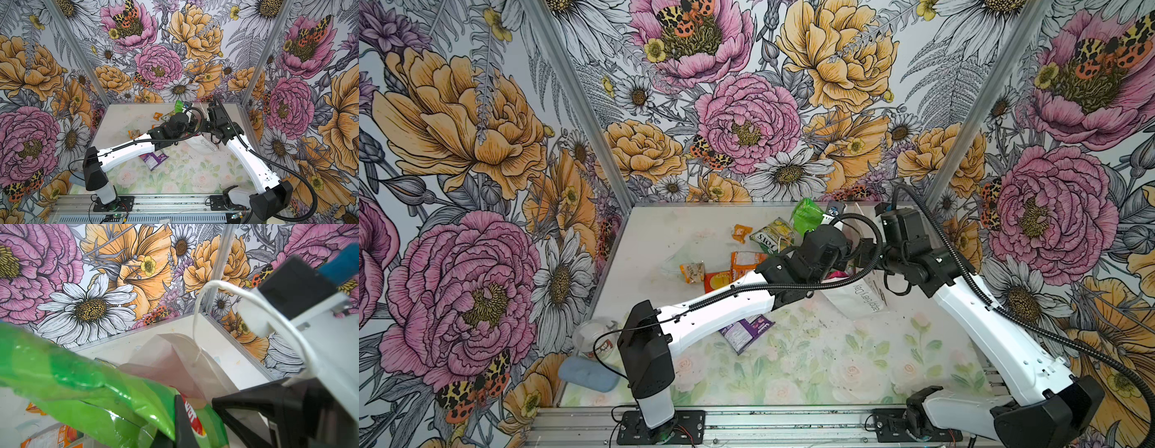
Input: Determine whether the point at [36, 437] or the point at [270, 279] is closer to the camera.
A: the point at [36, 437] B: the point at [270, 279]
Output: B
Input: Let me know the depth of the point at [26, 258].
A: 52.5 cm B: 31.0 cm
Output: B
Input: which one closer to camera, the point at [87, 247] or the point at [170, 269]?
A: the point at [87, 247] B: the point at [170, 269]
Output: A
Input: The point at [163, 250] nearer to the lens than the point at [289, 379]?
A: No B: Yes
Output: A
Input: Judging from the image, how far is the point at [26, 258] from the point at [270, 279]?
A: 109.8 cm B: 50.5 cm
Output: B
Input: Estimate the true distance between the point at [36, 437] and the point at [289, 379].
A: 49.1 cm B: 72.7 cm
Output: A
